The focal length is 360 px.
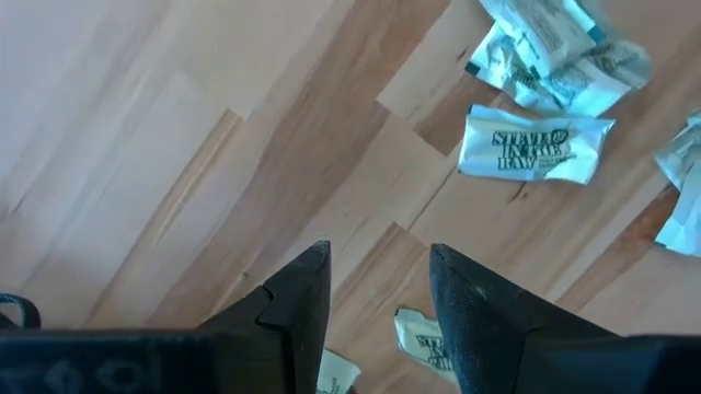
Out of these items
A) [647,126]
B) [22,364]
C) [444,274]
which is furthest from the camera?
[647,126]

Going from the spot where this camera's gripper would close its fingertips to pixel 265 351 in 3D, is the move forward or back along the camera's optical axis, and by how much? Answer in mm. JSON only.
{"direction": "back", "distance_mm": 54}

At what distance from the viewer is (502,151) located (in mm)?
165

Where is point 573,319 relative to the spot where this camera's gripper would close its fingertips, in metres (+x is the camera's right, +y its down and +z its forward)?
(0.029, 0.002, -0.047)

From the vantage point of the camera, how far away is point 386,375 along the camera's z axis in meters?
0.186

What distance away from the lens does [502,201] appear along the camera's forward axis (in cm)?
17.1

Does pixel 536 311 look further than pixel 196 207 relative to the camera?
No

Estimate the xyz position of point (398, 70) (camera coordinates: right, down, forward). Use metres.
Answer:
(0.021, -0.061, 0.167)

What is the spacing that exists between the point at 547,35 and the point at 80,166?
23.4 centimetres

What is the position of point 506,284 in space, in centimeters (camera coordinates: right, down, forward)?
(3.3, 1.8, 7.7)

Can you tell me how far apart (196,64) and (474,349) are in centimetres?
17.3

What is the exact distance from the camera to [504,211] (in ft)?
0.562

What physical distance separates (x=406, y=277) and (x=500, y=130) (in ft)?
0.273

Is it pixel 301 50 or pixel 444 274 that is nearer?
pixel 444 274

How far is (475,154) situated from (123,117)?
6.95 inches

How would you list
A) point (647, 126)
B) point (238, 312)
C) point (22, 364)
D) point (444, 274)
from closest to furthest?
point (22, 364) < point (238, 312) < point (444, 274) < point (647, 126)

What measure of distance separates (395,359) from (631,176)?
145 millimetres

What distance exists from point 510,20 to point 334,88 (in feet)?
0.270

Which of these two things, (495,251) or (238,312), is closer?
(238,312)

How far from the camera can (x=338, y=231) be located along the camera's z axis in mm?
178

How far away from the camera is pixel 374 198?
0.175 m

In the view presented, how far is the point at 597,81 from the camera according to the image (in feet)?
0.486

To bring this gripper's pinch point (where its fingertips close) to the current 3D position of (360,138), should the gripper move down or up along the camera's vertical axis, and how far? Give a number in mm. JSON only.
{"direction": "up", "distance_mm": 49}

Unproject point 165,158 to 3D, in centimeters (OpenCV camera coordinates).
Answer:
(-9.5, -2.1, 18.0)

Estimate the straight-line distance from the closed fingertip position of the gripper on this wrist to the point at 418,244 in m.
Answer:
0.070

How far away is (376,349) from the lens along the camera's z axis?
0.184m

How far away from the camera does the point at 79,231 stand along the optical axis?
0.188m
